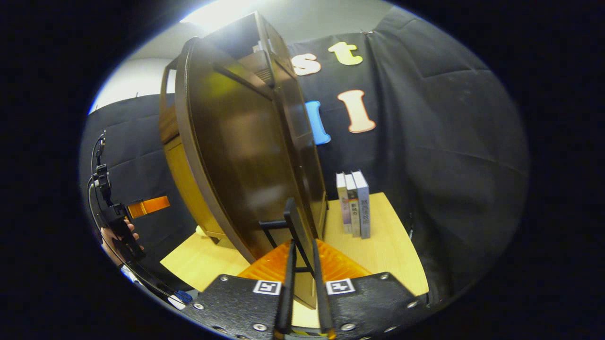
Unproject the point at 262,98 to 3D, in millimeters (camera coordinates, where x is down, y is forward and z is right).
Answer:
(-135, 207, -65)

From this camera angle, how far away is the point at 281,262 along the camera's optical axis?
0.091 meters

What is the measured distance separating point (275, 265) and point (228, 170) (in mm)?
92

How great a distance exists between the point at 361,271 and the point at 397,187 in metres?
0.867

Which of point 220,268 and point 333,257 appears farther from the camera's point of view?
point 220,268

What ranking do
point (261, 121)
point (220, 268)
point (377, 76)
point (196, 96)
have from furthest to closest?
point (377, 76) → point (220, 268) → point (261, 121) → point (196, 96)

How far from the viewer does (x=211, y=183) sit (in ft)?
0.312

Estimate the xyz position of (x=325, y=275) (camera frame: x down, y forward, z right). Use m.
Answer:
(0.074, 0.075, 0.014)

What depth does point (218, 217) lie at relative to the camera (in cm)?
10.1

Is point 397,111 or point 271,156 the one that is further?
point 397,111

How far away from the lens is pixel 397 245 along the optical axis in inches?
14.03

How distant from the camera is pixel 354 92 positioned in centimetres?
70.5

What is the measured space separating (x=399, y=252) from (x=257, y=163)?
468mm

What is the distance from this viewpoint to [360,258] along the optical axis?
36.3 centimetres

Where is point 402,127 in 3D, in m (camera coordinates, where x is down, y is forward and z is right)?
(-0.281, 0.645, 0.526)

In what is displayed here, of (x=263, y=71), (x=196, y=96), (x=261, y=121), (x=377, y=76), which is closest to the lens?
(x=196, y=96)

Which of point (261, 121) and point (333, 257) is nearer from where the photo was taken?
point (333, 257)

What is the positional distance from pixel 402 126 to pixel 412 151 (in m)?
0.157

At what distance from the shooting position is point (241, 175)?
0.135 m

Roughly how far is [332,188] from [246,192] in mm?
776

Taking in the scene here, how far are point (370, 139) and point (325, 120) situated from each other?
0.278 metres

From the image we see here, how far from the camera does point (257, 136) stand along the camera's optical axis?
0.180 metres

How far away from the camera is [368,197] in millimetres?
378
